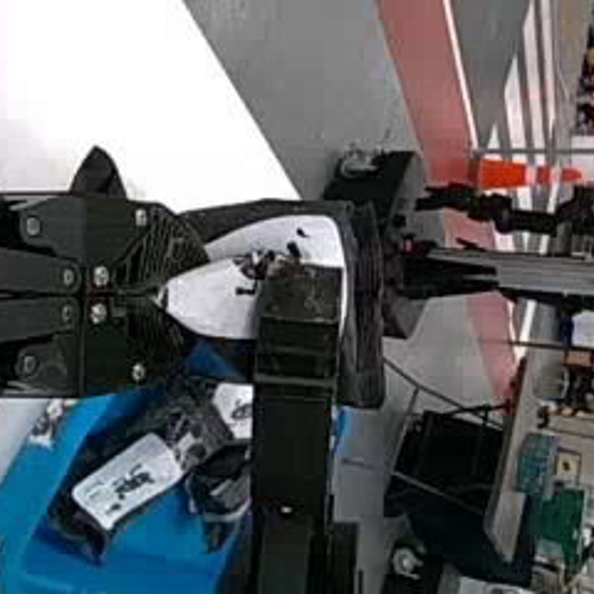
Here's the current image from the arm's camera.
**Planning a pinch grasp on the white label seen at (142, 473): how wide is it, in millimetres? Answer in a sentence.**
The width of the white label seen at (142, 473) is 38 millimeters.

**Give the depth of the white label seen at (142, 473) relative to the camera. [millimetres] Answer in a sentence.**
The depth at the white label seen at (142, 473) is 392 millimeters.

